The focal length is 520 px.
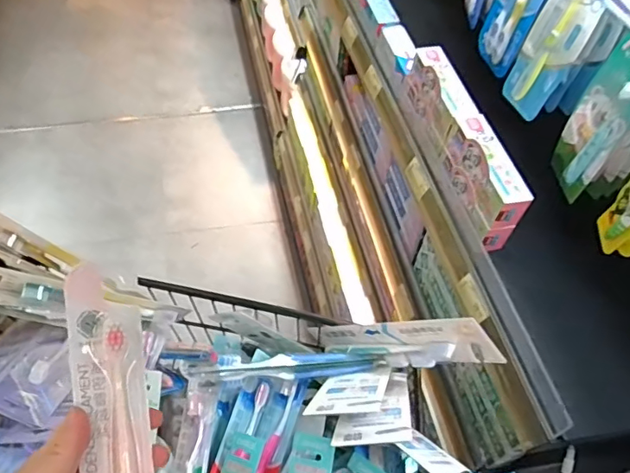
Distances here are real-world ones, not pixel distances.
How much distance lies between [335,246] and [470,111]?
2.143 ft

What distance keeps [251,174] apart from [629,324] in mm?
1629

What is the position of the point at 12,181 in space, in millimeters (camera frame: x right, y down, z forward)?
(-1254, -231, 2051)

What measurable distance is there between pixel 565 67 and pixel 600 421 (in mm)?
450

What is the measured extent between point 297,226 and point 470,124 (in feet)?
3.288

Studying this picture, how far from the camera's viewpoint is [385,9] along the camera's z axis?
1.027m

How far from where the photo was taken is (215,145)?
2.279 metres

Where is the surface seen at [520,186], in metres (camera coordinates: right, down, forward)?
(0.250, -0.060, 0.672)

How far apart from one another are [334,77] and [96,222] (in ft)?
3.802

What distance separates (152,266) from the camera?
187.0 centimetres

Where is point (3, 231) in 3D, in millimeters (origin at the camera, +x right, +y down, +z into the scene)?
(-368, -7, 580)

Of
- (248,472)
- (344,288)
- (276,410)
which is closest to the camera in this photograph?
(248,472)

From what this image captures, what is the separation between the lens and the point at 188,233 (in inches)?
77.75

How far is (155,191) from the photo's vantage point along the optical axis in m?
2.106

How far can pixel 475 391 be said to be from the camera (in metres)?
0.738

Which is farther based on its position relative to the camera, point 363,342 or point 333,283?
point 333,283

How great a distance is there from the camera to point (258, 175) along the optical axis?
6.960ft

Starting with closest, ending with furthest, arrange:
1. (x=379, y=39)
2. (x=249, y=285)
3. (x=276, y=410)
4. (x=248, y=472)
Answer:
(x=248, y=472) < (x=276, y=410) < (x=379, y=39) < (x=249, y=285)

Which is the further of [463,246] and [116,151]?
[116,151]

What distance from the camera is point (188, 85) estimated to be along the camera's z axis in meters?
2.532

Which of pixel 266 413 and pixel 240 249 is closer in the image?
pixel 266 413

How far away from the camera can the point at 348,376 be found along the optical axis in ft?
1.894

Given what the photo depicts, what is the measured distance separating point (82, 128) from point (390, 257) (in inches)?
73.82
